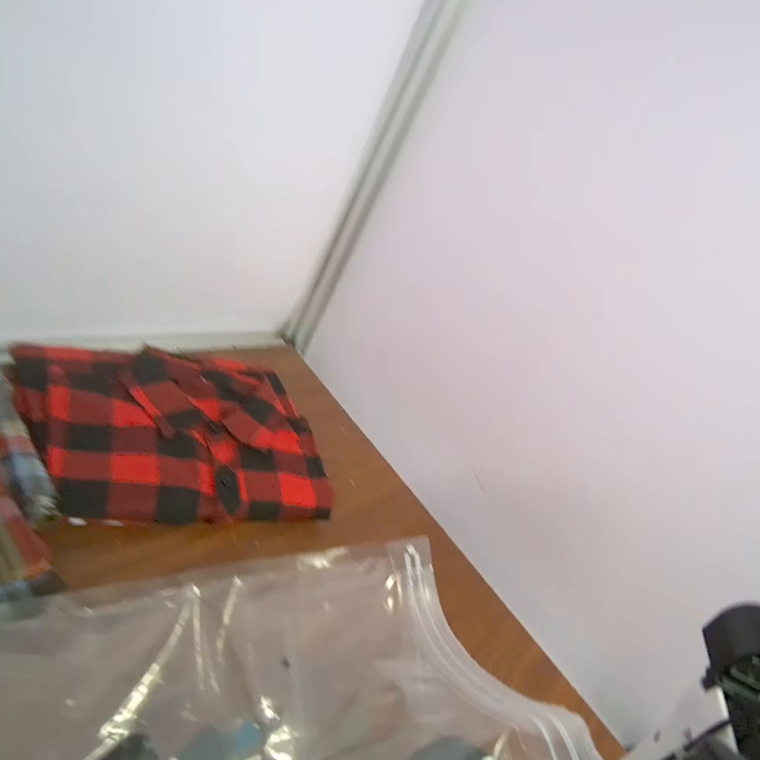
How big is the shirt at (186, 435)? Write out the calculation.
Actual size ≈ 26.2 cm
Opposite edges: (31, 432), (312, 438)
Apparent size = √((312 - 31)² + (438 - 432)²) = 281 px
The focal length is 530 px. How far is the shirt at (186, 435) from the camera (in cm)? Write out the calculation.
Distance from the camera = focal length · actual size / apparent size = 530 · 26.2 / 281 = 49.4 cm
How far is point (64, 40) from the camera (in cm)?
40.0
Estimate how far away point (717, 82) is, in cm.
44.8
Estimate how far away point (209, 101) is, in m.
0.507
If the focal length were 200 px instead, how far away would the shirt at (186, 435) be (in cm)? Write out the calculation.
Distance from the camera = focal length · actual size / apparent size = 200 · 26.2 / 281 = 18.6 cm
